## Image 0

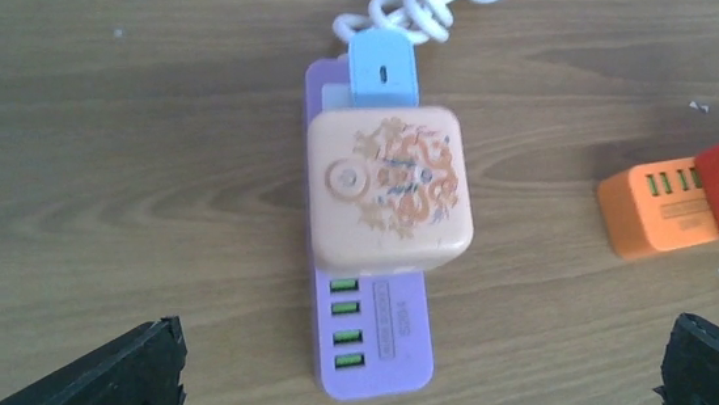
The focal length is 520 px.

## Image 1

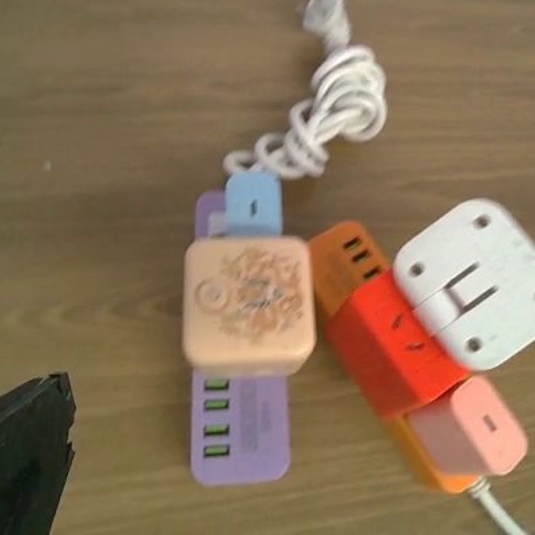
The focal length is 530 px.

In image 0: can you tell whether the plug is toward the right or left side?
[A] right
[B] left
A
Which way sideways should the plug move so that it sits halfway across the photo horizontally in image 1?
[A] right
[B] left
B
